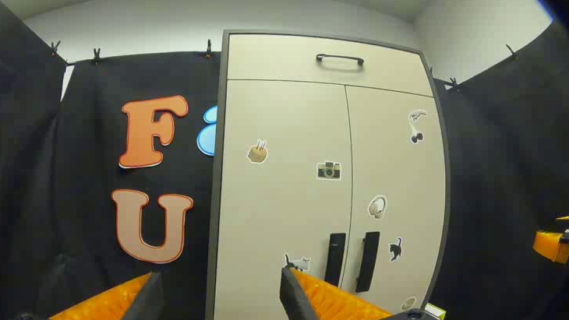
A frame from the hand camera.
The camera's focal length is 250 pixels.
Along the camera's depth axis, how much farther is the point at column 185, row 158 than the bar handle at column 341, row 57? Answer in a sentence. The offset in depth of the point at column 185, row 158 relative to the bar handle at column 341, row 57 is 12.8 inches.
Q: distance between the point at column 234, row 19 and the bar handle at column 341, row 57? Answer in a sentence. In the real scene, the point at column 234, row 19 and the bar handle at column 341, row 57 are separated by 68.4 inches, point to point.
Identify the one closer to the camera: the point at column 234, row 19 or the beige double-door shoe cabinet at column 321, row 203. Answer in a sentence. Checking the point at column 234, row 19 against the beige double-door shoe cabinet at column 321, row 203, the one with less depth is the beige double-door shoe cabinet at column 321, row 203.
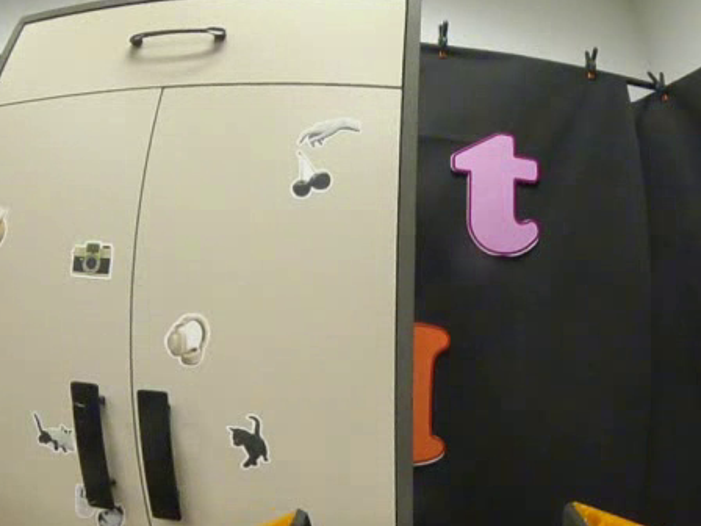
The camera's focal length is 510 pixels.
Q: distance between the point at column 596, row 38 and the black handle at column 177, row 36? Answer in a sentence. In the real scene, the point at column 596, row 38 and the black handle at column 177, row 36 are separated by 83.6 inches, point to point.
Identify the one closer to the camera: the point at column 487, row 38 or the tall beige shoe cabinet at column 269, row 337. Answer in a sentence. Checking the point at column 487, row 38 against the tall beige shoe cabinet at column 269, row 337, the one with less depth is the tall beige shoe cabinet at column 269, row 337.
